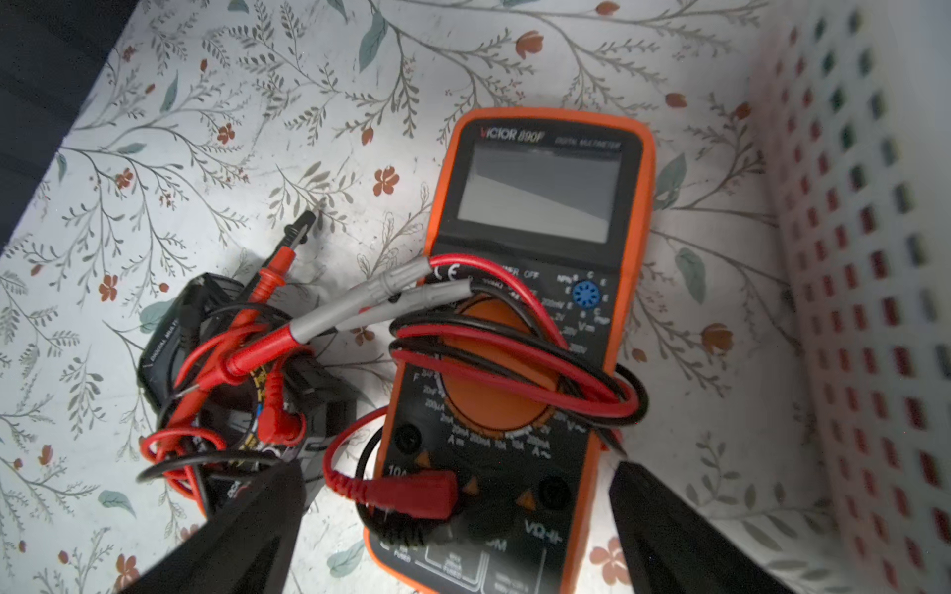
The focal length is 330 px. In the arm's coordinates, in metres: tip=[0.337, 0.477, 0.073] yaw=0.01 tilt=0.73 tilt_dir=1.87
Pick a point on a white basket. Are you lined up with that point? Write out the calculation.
White basket: pixel (849, 257)
Spot straight below the gripper: (478, 466)
Gap right in the image ≈ 0.115 m
Gap up in the image ≈ 0.061 m
Image right, in the arm's axes = (cos(yaw), sin(yaw)) = (cos(0.01), sin(0.01)) = (1.000, 0.010)
Image up, in the arm's axes = (-sin(yaw), cos(yaw)) = (-0.010, 1.000)
Move = gap right · image right + gap up · image up = 0.115 · (1.000, 0.010) + 0.061 · (-0.010, 1.000) = (0.114, 0.062) m
Target = tip + move = (0.337, 0.477) + (0.114, 0.062) = (0.451, 0.539) m
Distance to move = √(0.114² + 0.062²) = 0.130 m
Lined up (within 0.02 m)? 0.130 ≥ 0.02, so no
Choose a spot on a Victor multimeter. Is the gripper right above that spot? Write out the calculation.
Victor multimeter: pixel (540, 194)
Spot straight below the gripper: (478, 466)
Gap right in the image ≈ 0.025 m
Gap up in the image ≈ 0.092 m
Image right, in the arm's axes = (cos(yaw), sin(yaw)) = (cos(0.01), sin(0.01)) = (1.000, 0.010)
Image up, in the arm's axes = (-sin(yaw), cos(yaw)) = (-0.010, 1.000)
Move = gap right · image right + gap up · image up = 0.025 · (1.000, 0.010) + 0.092 · (-0.010, 1.000) = (0.024, 0.092) m
Target = tip + move = (0.337, 0.477) + (0.024, 0.092) = (0.361, 0.569) m
Distance to move = √(0.024² + 0.092²) = 0.095 m
Lined up (within 0.02 m)? 0.095 ≥ 0.02, so no
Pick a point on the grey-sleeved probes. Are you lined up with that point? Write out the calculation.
Grey-sleeved probes: pixel (359, 303)
Spot straight below the gripper: (478, 466)
Gap right in the image ≈ -0.045 m
Gap up in the image ≈ 0.053 m
Image right, in the arm's axes = (cos(yaw), sin(yaw)) = (cos(0.01), sin(0.01)) = (1.000, 0.010)
Image up, in the arm's axes = (-sin(yaw), cos(yaw)) = (-0.010, 1.000)
Move = gap right · image right + gap up · image up = -0.045 · (1.000, 0.010) + 0.053 · (-0.010, 1.000) = (-0.046, 0.053) m
Target = tip + move = (0.337, 0.477) + (-0.046, 0.053) = (0.291, 0.530) m
Distance to move = √((-0.046)² + 0.053²) = 0.070 m
Lined up (within 0.02 m)? 0.070 ≥ 0.02, so no
